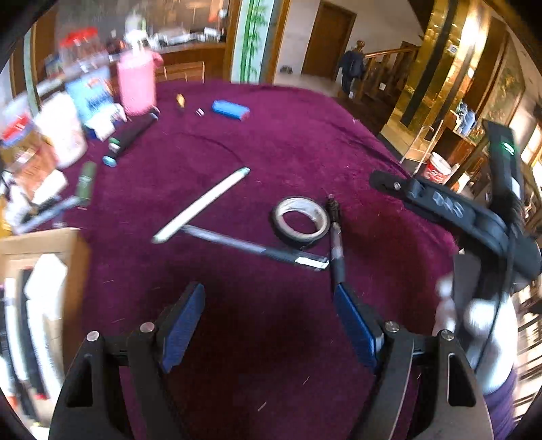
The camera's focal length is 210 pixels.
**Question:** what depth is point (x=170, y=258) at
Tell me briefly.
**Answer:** 6.9 inches.

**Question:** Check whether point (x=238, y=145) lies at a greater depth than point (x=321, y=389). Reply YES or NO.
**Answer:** YES

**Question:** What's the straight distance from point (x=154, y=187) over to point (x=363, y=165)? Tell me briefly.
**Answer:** Looks like 12.9 inches.

